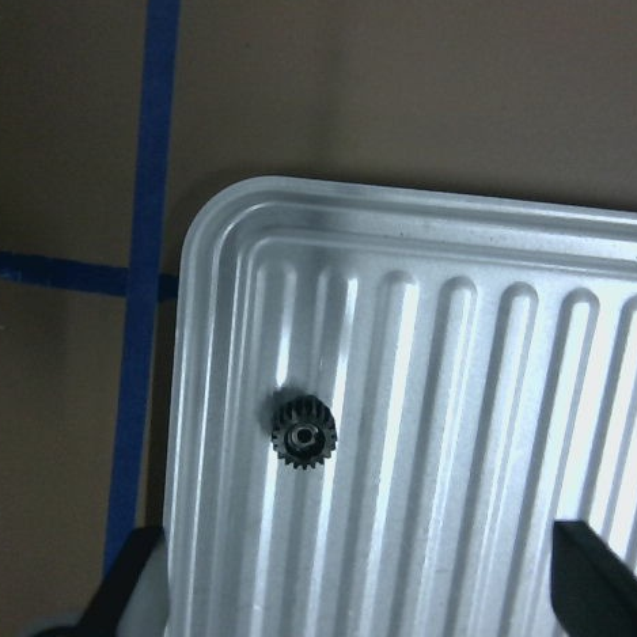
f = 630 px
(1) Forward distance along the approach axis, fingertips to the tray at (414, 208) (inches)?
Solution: 2.0 inches
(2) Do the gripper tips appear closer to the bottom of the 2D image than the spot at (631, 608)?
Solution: no
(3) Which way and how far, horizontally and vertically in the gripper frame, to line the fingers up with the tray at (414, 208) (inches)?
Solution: right by 0.9 inches, up by 3.4 inches
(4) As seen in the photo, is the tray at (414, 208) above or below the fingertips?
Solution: above
